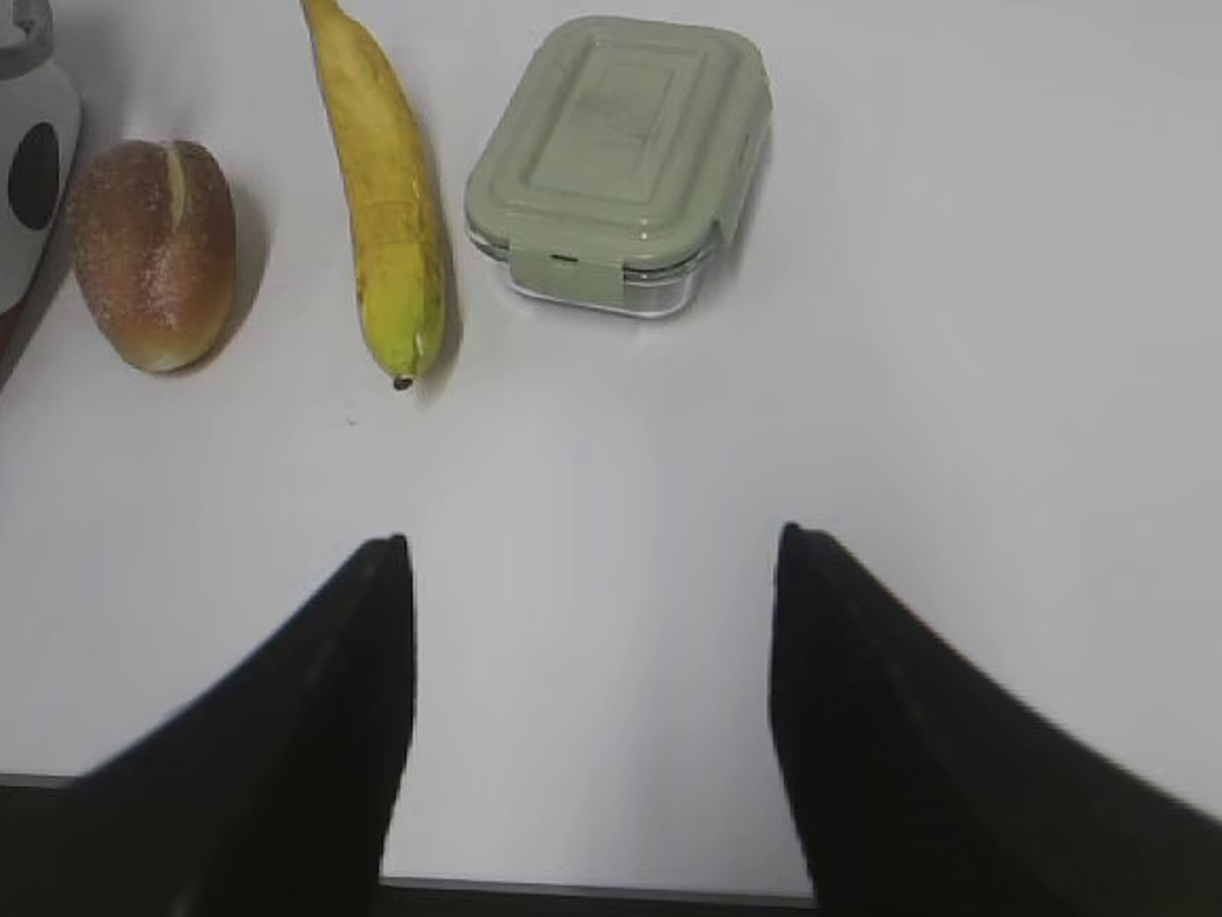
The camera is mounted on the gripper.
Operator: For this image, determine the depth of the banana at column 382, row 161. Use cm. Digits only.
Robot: 46.2
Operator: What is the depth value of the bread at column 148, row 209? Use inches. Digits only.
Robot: 16.5
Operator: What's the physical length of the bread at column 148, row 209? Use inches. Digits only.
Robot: 3.8
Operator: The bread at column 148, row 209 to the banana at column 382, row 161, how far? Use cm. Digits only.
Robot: 9.9
